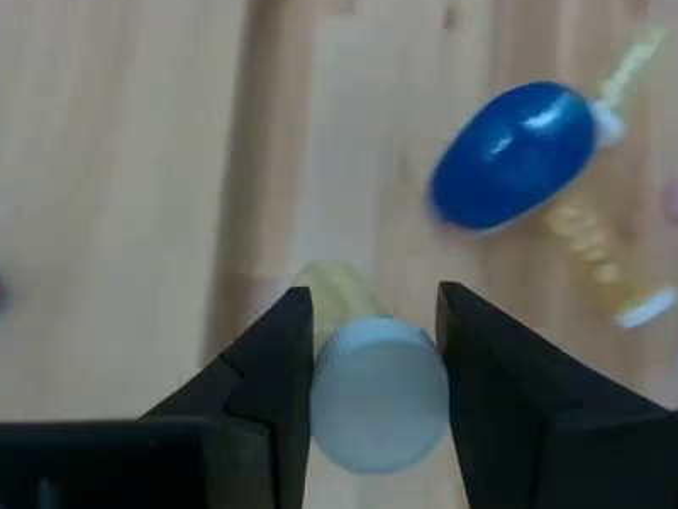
gripper aperture needed for the white cap at (382, 374)? Use mm. Roughly is fine. Number only.
23
What depth does the camera see the white cap at (382, 374) at? Use mm. Roughly is fine. Number only.
93
